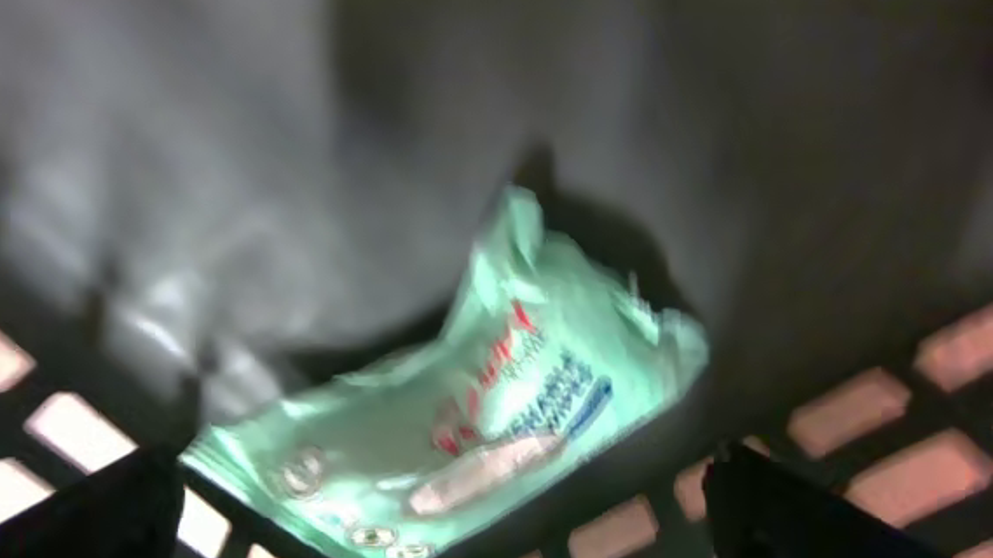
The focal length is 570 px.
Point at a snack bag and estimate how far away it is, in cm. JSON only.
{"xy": [390, 459], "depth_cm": 14.0}
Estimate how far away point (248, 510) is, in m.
0.174
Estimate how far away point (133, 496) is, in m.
0.083
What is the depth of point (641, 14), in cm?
13.0
